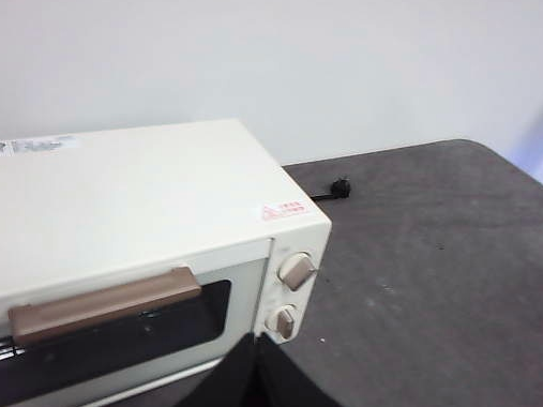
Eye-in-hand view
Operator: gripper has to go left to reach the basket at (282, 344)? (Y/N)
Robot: I don't see any basket in this image.
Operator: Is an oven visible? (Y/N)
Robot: Y
